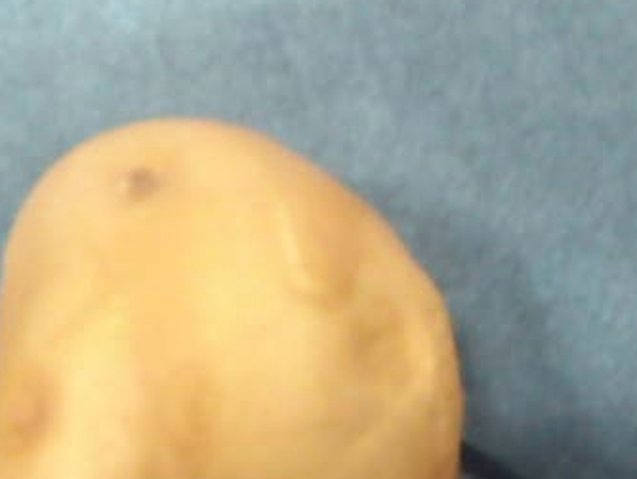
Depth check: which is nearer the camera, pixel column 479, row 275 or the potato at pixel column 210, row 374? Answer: The potato at pixel column 210, row 374
